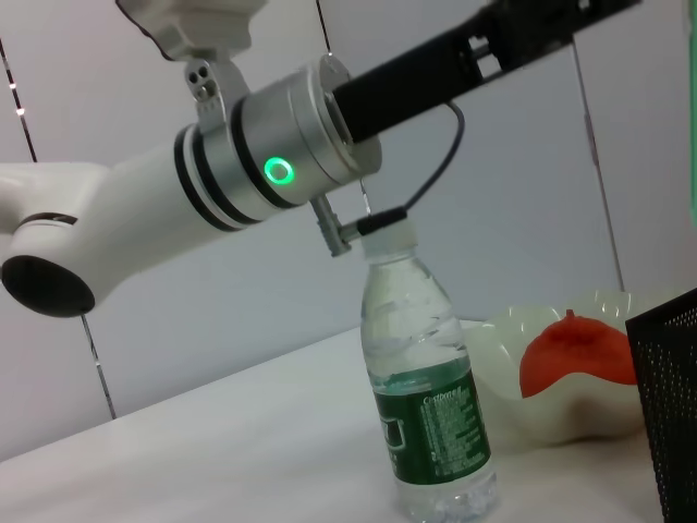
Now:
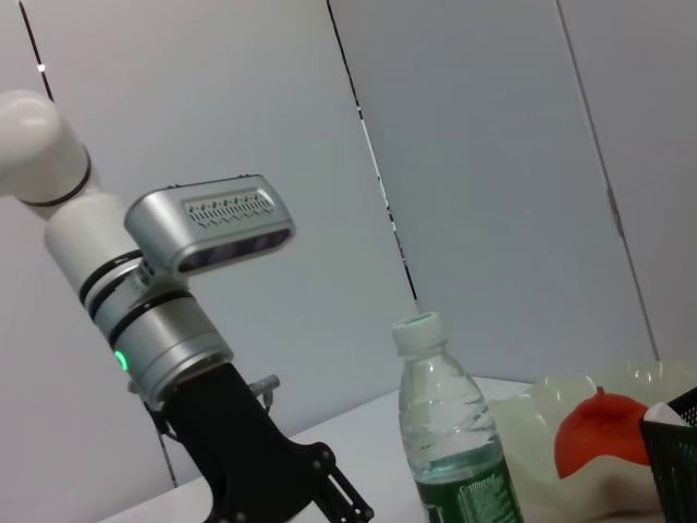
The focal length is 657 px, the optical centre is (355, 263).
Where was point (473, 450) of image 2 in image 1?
[439, 365]
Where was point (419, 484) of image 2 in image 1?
[379, 396]
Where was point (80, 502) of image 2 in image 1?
[10, 433]
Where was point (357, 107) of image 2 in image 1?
[322, 28]
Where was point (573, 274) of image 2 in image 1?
[542, 205]
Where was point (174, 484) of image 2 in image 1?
[114, 417]
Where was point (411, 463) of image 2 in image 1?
[371, 374]
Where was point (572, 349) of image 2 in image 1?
[535, 285]
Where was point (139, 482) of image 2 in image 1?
[76, 413]
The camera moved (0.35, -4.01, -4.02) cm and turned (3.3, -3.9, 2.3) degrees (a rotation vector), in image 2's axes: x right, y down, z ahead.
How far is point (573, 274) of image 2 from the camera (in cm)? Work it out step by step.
Same point in image 1: (542, 205)
Lens distortion: small
Corrected for the turn = (542, 205) rotated by (-3.3, 3.9, -2.3) degrees = (589, 234)
Disparity in y = 234 - 274 = -40 px
Pixels from centre = 234 - 263 = -29 px
Depth = (focal length · move down - pixels from centre · move ahead) / disparity = (657 · (-4.01) - (-29) · (-4.02)) / (-40) = (-2634.57 - 116.58) / (-40) = -2751.15 / (-40) = 68.8 cm
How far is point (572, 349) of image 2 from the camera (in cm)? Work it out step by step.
Same point in image 1: (535, 285)
Lens distortion: small
Corrected for the turn = (535, 285) rotated by (-3.3, 3.9, -2.3) degrees = (586, 316)
Disparity in y = 316 - 349 = -33 px
Pixels from centre = 316 - 263 = 53 px
Depth = (focal length · move down - pixels from centre · move ahead) / disparity = (657 · (-4.01) - 53 · (-4.02)) / (-33) = (-2634.57 - (-213.06)) / (-33) = -2421.51 / (-33) = 73.4 cm
